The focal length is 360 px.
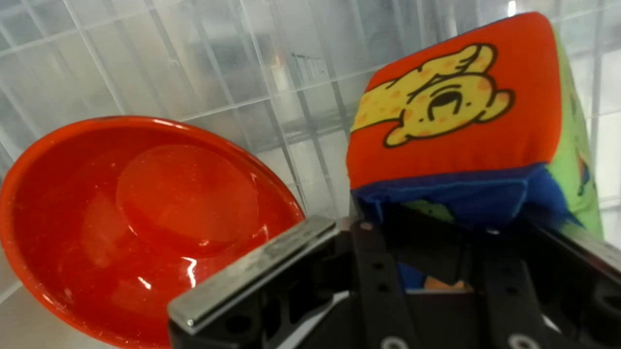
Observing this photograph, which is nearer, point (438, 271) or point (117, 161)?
point (438, 271)

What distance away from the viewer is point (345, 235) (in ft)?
0.398

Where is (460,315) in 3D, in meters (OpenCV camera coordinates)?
(0.036, 0.034, 0.087)

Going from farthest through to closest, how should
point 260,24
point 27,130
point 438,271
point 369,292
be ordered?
point 27,130 > point 260,24 > point 438,271 > point 369,292

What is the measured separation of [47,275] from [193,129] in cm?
12.5

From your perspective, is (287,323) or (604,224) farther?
(604,224)

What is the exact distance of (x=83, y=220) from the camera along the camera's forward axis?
0.220m

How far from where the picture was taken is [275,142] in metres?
0.213

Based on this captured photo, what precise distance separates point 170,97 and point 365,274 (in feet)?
0.524

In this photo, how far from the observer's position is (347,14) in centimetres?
18.0

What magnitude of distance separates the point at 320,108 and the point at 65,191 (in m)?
0.153

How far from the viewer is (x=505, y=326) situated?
7.3 centimetres

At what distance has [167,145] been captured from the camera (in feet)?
0.694

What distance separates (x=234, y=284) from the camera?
0.096 metres

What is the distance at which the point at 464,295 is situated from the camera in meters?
0.091

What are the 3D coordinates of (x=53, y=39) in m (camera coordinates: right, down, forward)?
(-0.136, -0.072, 0.188)

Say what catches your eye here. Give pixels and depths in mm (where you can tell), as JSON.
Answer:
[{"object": "cube", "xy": [455, 106]}, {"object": "bowl", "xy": [179, 203], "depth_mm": 232}]

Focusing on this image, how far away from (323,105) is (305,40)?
0.036 meters
